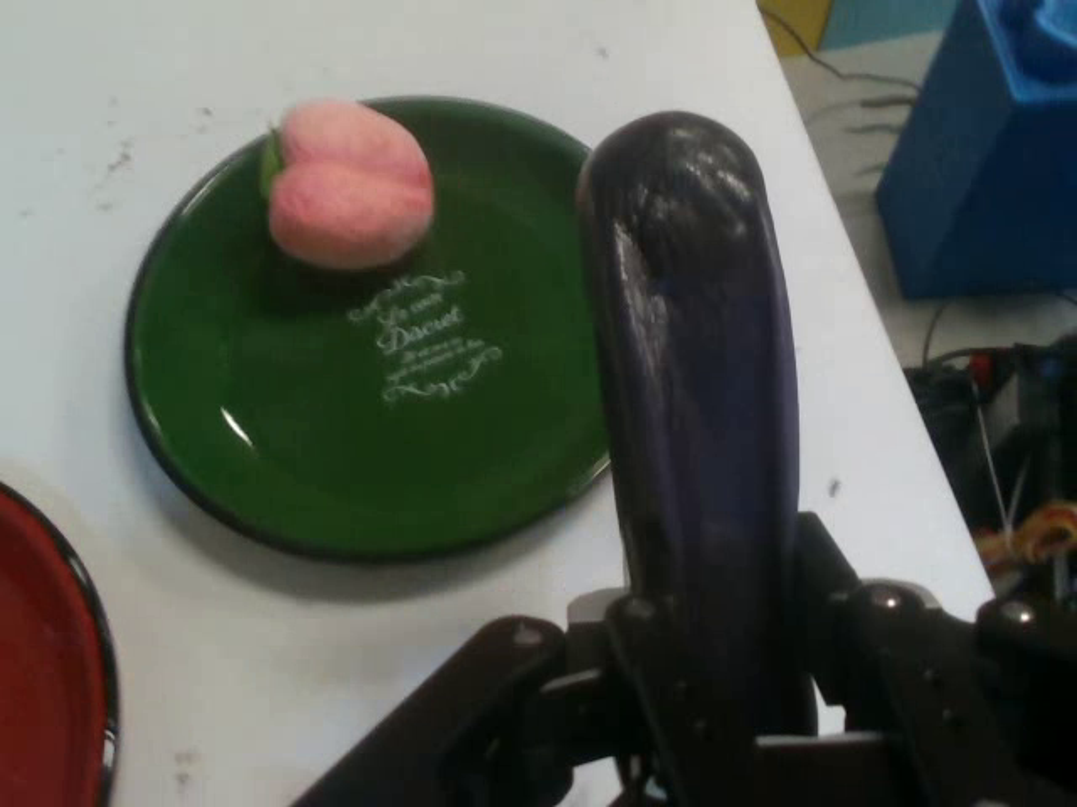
Question: Suppose the eggplant and the pink peach traded spots. Would the eggplant then be farther from the camera than the pink peach?
Answer: Yes.

Question: To drop the pink peach out of the shot soonest, which way should the camera pan, left or right?
Answer: Right.

Question: Someone named the side of the pink peach that the eggplant is on and got it right. Which side did they name, right or left?
Answer: Right.

Question: When adding a border on one side to centre the green plate at pixel x=360, y=454, which side gets the border, right or left?
Answer: Left.

